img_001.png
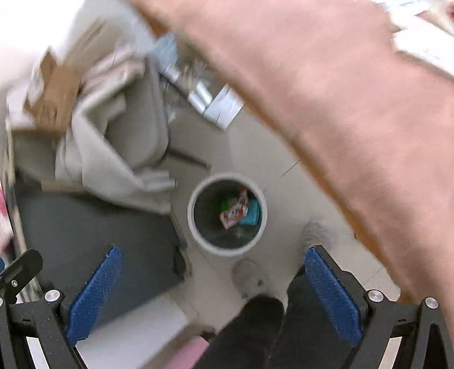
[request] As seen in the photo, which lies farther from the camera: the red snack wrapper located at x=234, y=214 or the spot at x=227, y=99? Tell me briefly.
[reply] The farther one is the spot at x=227, y=99.
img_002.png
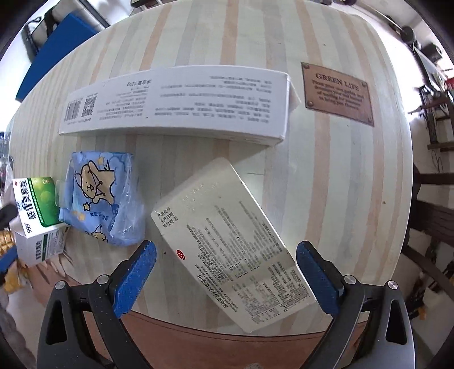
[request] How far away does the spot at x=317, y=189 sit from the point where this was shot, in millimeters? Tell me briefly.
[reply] The camera is 139 millimetres from the spot at x=317, y=189.
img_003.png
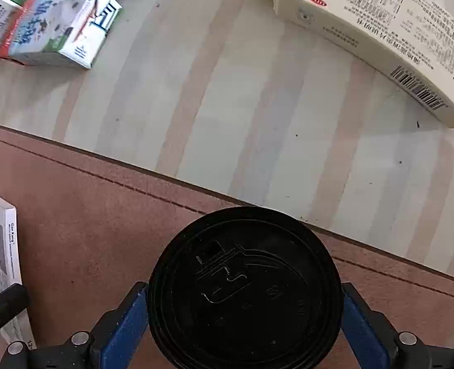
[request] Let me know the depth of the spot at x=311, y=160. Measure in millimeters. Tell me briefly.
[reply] Its depth is about 140 millimetres.
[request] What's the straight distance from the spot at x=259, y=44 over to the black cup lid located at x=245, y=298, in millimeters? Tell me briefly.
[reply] The distance is about 143 millimetres.
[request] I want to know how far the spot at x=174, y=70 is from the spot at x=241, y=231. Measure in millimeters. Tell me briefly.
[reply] Around 107 millimetres.
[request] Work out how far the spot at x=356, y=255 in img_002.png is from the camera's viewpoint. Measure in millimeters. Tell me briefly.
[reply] Close to 140 millimetres.
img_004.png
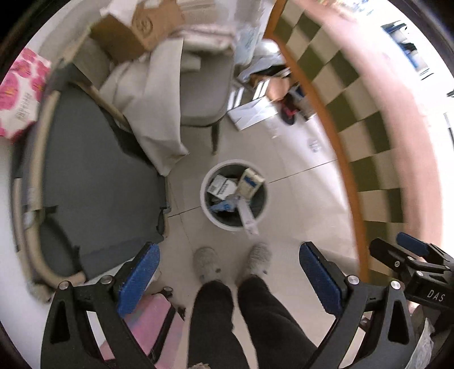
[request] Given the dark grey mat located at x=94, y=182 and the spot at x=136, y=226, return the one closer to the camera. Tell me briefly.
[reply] Should be the dark grey mat located at x=94, y=182.
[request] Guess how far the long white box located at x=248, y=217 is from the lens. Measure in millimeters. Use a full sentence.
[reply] The long white box located at x=248, y=217 sits about 564 millimetres away.
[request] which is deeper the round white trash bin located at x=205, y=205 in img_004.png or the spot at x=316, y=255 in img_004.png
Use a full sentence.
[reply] That's the round white trash bin located at x=205, y=205 in img_004.png.
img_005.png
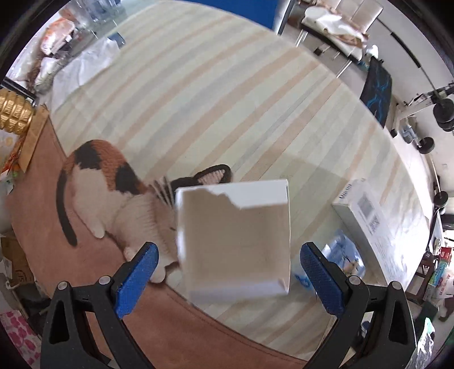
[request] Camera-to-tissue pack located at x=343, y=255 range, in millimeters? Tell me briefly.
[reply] 176 millimetres or so.
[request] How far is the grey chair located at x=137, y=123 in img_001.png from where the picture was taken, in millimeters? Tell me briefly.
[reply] I'd estimate 620 millimetres.
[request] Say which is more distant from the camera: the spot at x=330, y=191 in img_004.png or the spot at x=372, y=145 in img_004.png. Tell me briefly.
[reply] The spot at x=330, y=191 in img_004.png is more distant.
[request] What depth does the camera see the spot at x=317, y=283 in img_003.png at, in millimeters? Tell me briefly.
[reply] About 106 millimetres from the camera.
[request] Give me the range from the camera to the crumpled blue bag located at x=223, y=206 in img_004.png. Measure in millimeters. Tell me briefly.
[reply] About 629 millimetres.
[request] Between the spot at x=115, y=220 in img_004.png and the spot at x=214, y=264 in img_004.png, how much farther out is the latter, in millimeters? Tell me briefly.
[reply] The spot at x=214, y=264 in img_004.png sits 383 millimetres further back.
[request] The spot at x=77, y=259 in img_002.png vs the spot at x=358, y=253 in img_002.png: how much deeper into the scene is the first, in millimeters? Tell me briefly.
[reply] 45 millimetres behind.
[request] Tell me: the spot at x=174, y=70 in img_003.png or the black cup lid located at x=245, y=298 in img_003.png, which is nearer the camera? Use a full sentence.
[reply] The black cup lid located at x=245, y=298 in img_003.png is the nearer one.
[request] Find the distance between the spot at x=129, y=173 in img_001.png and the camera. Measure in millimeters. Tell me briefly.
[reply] It's about 620 millimetres away.
